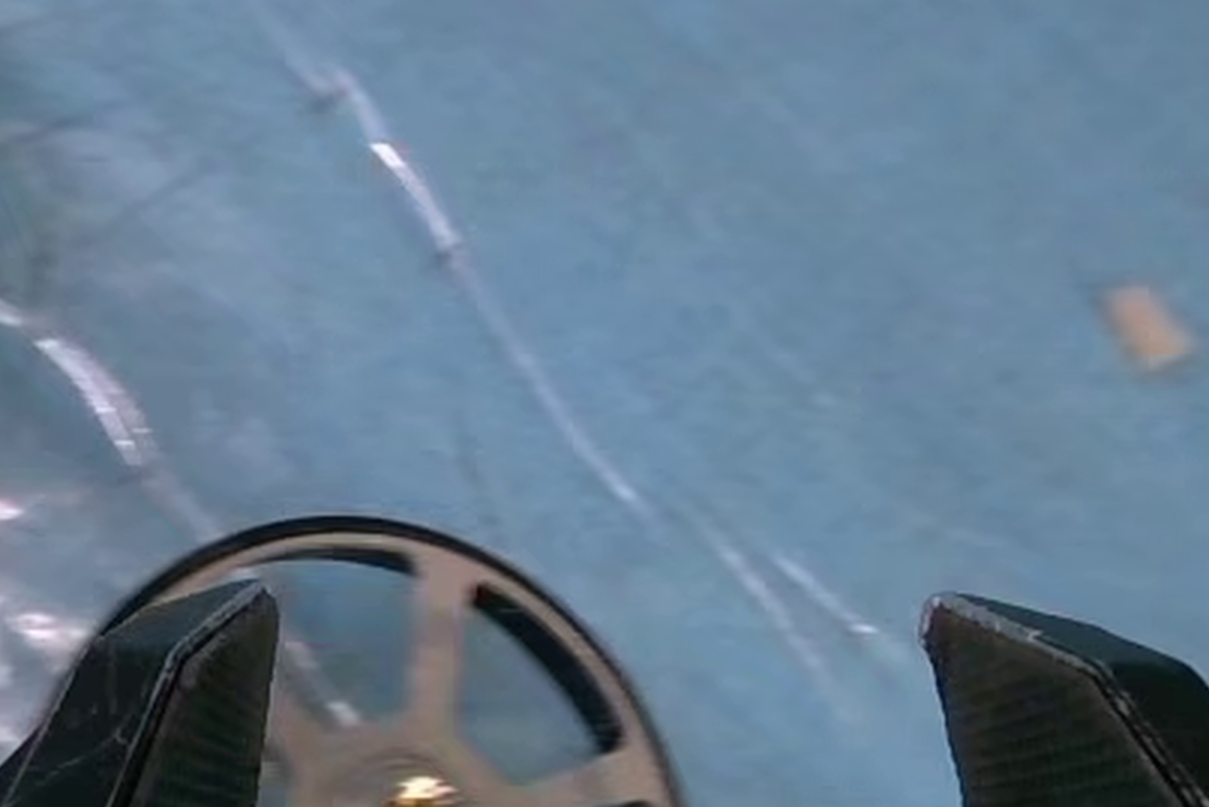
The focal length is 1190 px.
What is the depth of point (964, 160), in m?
0.23
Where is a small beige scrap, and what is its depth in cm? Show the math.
Pixel: (1147, 325)
Opposite edges: (1115, 290), (1173, 362)
Size in the image = √((1173 − 1115)² + (362 − 290)²) = 92 px
Actual size ≈ 1.7 cm
Depth = focal length × actual size ÷ size in the image = 1190 × 1.7 ÷ 92 = 22.0 cm
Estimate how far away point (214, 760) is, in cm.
8.5
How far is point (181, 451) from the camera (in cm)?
17.5
